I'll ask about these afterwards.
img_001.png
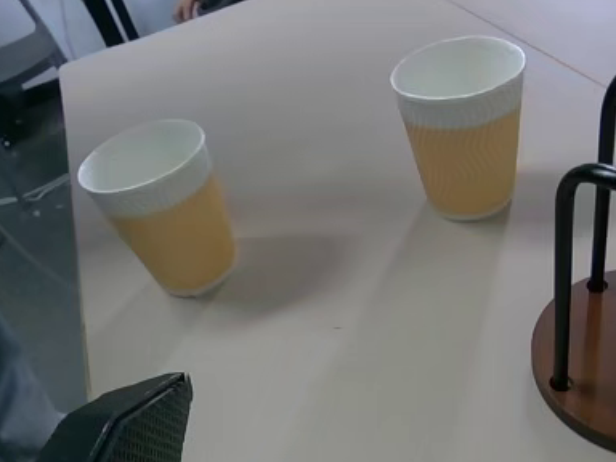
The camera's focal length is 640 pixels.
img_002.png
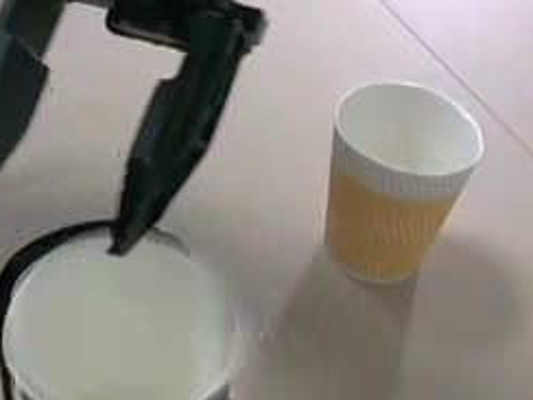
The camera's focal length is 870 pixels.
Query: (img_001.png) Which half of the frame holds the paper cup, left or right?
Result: right
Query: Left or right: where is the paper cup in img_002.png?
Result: right
